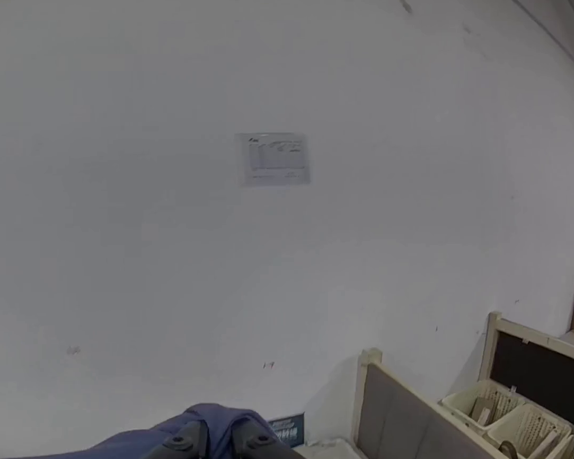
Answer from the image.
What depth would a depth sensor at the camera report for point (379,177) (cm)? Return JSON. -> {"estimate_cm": 108.0}
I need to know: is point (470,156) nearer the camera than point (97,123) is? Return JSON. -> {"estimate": false}
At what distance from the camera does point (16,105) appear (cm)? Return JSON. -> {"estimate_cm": 66.5}
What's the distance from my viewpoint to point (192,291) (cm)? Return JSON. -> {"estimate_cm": 84.6}
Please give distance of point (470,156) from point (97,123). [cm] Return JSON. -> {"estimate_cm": 149.6}
